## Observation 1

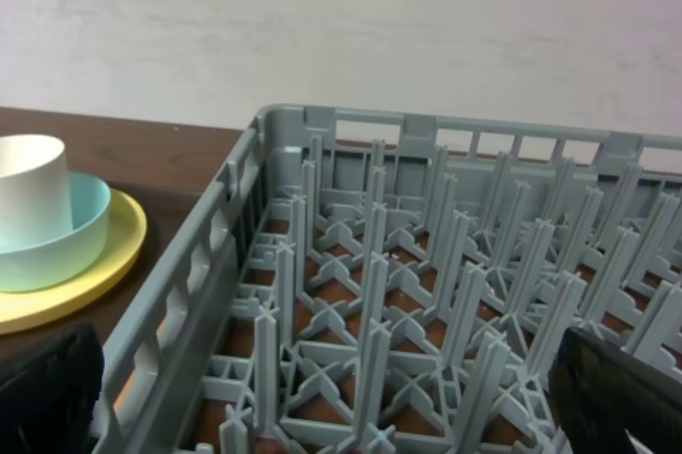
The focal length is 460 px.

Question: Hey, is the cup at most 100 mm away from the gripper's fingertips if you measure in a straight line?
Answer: no

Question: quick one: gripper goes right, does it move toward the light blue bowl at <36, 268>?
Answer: no

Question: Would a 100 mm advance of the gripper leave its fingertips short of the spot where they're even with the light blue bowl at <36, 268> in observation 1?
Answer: yes

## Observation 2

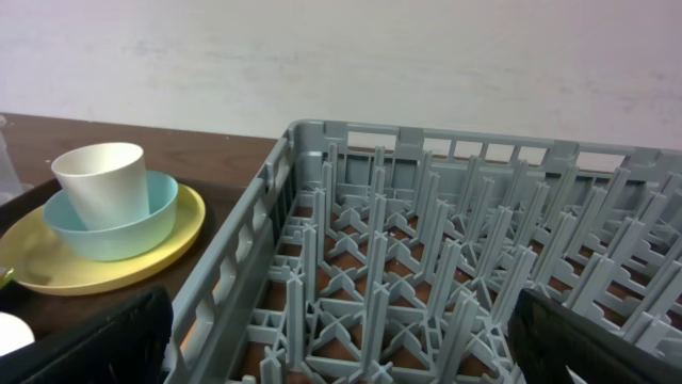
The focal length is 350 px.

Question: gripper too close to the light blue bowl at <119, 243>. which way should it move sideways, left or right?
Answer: right

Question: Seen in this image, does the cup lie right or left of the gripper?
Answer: left

